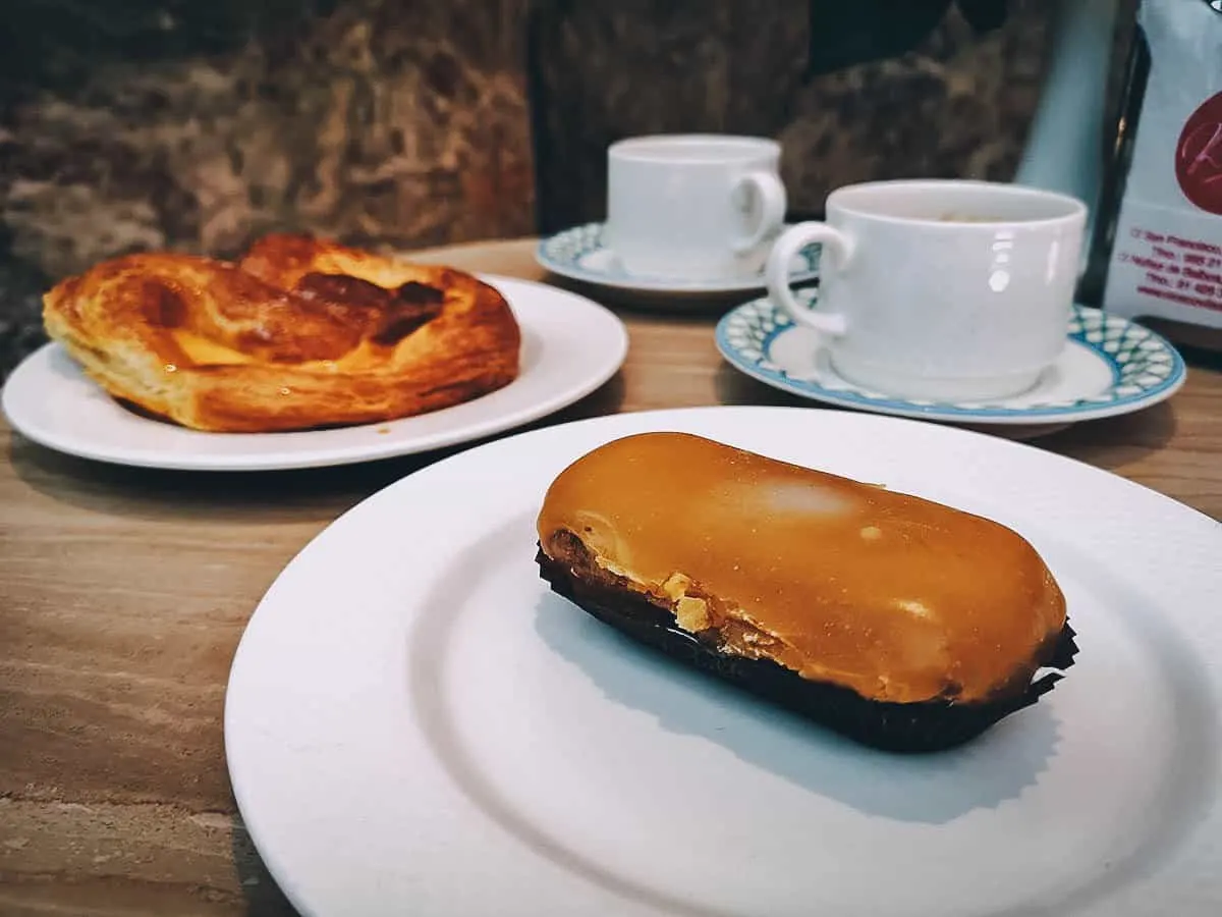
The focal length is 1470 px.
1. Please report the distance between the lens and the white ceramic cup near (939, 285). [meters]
0.397 meters, roughly.
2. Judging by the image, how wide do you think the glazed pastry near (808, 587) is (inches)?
Best guess: 1.8 inches.
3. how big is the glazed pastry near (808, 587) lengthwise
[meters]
I'd guess 0.106 meters.
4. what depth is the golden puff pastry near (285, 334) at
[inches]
That's 16.0 inches.
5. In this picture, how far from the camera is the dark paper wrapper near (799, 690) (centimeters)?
Somewhere near 28.3 centimeters.
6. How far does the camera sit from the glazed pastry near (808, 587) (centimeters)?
Its depth is about 28.1 centimeters.
